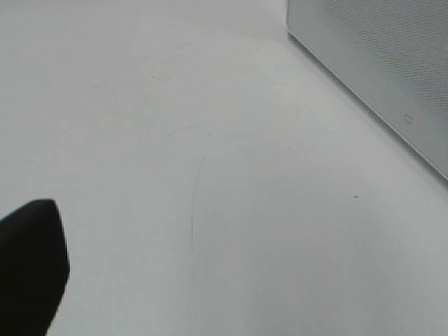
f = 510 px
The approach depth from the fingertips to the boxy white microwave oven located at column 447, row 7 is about 24.9 cm.
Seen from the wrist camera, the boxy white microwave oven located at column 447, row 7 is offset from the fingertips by 12.8 cm to the right.
